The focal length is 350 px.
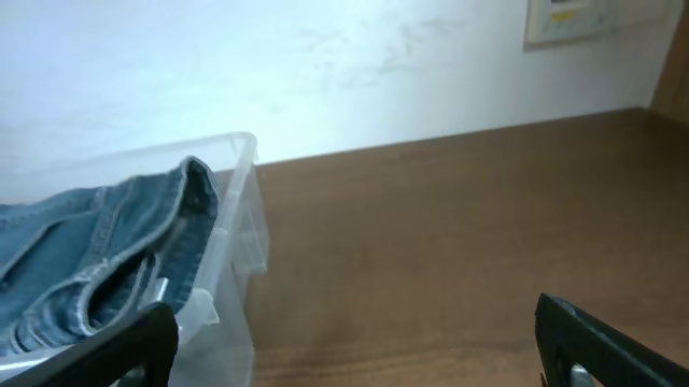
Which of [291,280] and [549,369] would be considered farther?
[291,280]

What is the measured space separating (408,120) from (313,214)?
26.5 centimetres

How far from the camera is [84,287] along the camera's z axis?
0.668 ft

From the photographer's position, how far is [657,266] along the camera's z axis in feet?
1.092

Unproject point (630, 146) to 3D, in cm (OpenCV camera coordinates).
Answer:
(43.6, -6.9, 52.2)

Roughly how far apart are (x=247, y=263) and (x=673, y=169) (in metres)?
0.561

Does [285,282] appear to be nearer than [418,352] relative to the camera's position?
No

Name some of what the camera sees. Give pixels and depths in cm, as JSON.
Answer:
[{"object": "framed plate", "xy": [570, 19], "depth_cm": 54.3}]

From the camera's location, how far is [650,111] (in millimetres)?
615

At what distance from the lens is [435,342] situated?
0.298 m

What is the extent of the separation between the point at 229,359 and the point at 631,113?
749mm

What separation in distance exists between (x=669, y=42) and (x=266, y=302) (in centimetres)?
75.4

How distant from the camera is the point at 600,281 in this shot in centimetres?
32.6

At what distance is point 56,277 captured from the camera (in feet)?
0.817

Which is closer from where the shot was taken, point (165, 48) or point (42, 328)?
point (42, 328)

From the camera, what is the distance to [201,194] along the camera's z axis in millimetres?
331

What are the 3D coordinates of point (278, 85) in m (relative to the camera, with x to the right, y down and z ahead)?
(-0.105, -0.178, 0.583)

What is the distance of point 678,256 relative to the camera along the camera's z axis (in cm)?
33.9
